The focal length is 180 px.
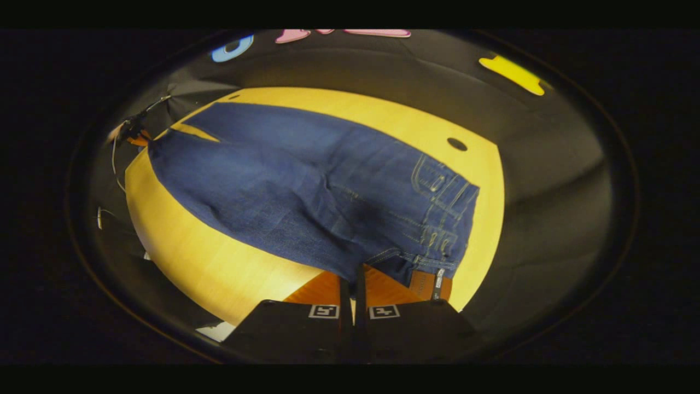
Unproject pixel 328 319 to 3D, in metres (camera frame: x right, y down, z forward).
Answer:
(-0.008, 0.055, 0.069)

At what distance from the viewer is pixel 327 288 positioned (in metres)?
0.106

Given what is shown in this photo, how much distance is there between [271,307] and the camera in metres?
0.075

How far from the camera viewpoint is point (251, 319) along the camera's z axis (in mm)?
60

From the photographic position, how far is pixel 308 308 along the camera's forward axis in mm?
78

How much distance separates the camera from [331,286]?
0.360 feet

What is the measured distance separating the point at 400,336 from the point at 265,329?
0.185ft

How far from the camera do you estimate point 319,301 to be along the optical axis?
0.294ft

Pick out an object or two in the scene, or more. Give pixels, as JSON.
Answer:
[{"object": "waistband", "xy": [432, 273]}, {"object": "pockets", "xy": [437, 186]}]

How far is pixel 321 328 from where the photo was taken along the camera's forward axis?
6.2 centimetres

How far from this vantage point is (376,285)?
0.360ft

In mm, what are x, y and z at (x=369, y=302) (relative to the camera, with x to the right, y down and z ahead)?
(14, 56, 89)

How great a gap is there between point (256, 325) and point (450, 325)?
0.086 m

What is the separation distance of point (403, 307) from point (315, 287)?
58 mm
